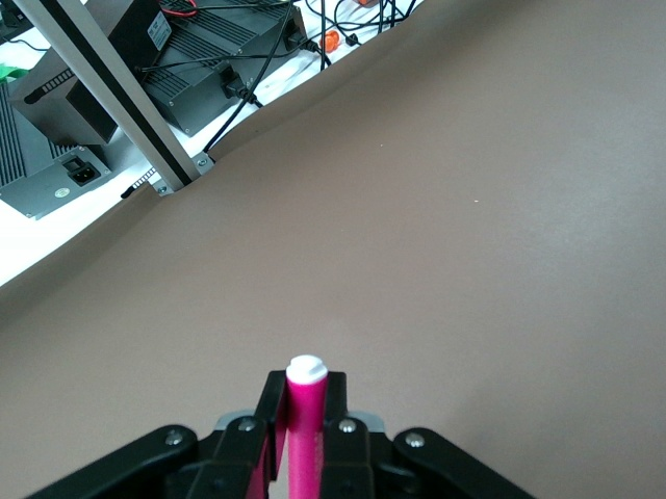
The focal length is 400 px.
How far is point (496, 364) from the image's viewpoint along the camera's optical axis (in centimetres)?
33.3

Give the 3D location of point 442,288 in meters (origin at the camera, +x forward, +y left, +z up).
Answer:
(0.375, -0.100, -0.035)

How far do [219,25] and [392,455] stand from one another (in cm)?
64.4

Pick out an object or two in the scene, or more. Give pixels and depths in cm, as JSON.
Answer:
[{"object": "magenta-pink pen", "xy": [306, 421], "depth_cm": 14.4}]

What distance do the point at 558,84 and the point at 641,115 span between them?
0.310 ft

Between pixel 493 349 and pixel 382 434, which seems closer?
pixel 382 434

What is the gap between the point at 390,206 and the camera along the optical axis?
43.2 cm

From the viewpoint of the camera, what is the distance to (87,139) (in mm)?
490

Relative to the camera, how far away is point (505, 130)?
0.454 metres

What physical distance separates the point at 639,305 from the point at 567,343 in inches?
2.77

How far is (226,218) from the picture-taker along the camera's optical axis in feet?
1.529

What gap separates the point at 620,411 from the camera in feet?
0.983

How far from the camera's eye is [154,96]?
1.742 ft

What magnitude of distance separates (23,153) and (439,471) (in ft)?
2.073

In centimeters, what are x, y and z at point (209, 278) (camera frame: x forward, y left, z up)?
(43.0, 13.4, -2.9)

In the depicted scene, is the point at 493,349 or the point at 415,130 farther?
the point at 415,130

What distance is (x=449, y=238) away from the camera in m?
0.400

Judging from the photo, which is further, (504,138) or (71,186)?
(71,186)
